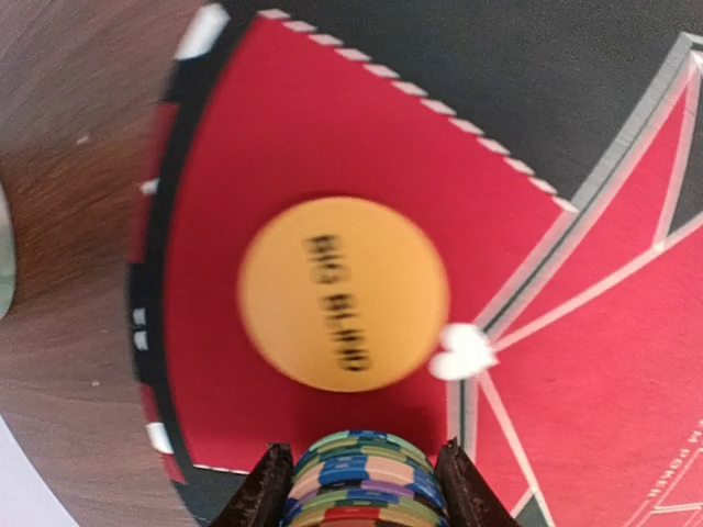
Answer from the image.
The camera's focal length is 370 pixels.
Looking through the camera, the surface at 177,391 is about 0.102 metres away.
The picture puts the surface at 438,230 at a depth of 0.083 metres.
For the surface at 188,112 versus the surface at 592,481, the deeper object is the surface at 592,481.
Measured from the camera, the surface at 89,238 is 0.093 metres away.
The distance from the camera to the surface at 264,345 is 0.092 metres.
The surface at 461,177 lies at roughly 0.079 metres from the camera.
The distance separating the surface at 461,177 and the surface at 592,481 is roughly 0.117 metres.
